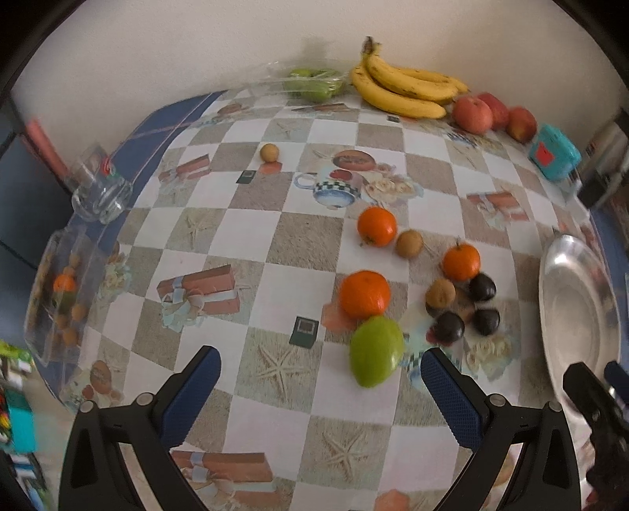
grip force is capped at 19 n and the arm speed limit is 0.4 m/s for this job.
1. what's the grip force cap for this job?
the grip force is capped at 19 n.
2. Measure the straight-line distance from the green mango at (376, 351) to pixel (305, 108).
37.9 cm
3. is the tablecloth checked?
yes, it is
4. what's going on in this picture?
a gripper is held over a table with a checked, starfish-patterned cloth, with various fruits, a metal dish and some clear plastic containers on it.
5. is pixel (278, 315) nearer to camera compared to the orange at (365, 294)
No
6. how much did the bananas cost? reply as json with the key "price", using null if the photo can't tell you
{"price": null}
